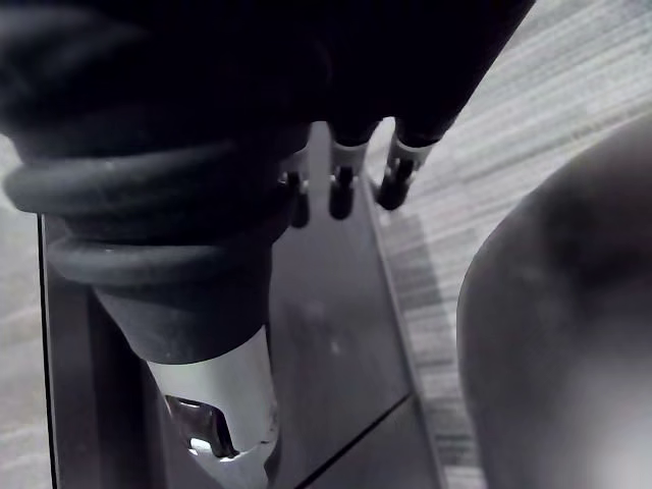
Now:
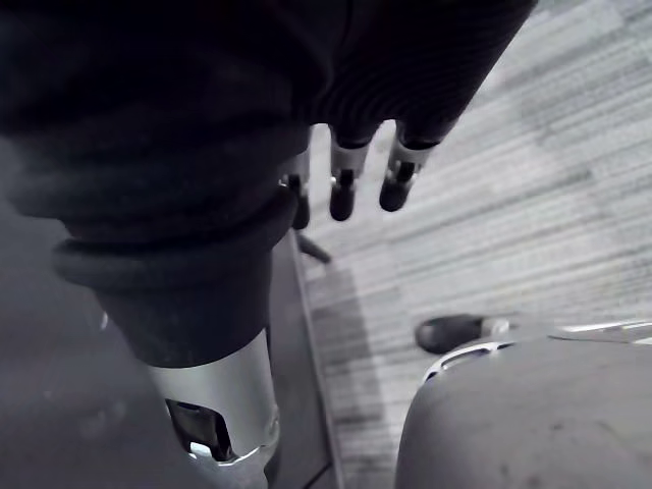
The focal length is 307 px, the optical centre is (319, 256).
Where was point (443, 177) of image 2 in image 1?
[526, 102]
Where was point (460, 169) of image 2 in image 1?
[548, 90]
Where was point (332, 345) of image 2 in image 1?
[401, 292]
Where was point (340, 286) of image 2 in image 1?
[408, 233]
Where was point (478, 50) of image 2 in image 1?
on the gripper
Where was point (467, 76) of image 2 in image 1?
on the gripper
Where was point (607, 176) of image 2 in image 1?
out of view
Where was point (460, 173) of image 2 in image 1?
[548, 95]
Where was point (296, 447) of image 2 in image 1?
[383, 373]
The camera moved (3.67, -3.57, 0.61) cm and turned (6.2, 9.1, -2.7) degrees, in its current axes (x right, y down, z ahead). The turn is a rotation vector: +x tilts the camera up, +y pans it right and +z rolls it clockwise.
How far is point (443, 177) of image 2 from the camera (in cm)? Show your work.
Match in image 1: (526, 102)
Lens distortion: small
Without the rotation = (526, 102) rotated by (-6.2, -9.1, 2.7) degrees = (460, 160)
Disparity in x = 460 - 443 = 17 px
Pixels from centre = 460 - 319 = 141 px
Depth = (focal length * move right - pixels from centre * move ahead) / disparity = (307 * 3.67 - 141 * 0.61) / 17 = (1126.69 - 86.01) / 17 = 1040.68 / 17 = 61.2 cm
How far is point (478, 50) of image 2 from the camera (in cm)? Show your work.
Match in image 1: it moves with the camera, so can't triangulate
Depth by eye: about 6.4 cm
